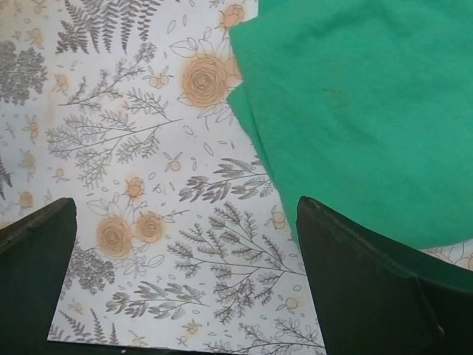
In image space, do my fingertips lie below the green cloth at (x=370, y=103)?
Yes.

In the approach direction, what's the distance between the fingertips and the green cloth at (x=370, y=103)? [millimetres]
Around 113 mm forward.

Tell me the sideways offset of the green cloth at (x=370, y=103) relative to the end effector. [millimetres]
Approximately 121 mm right.

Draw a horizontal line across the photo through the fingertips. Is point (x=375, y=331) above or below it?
Point (x=375, y=331) appears below the fingertips in the photo.

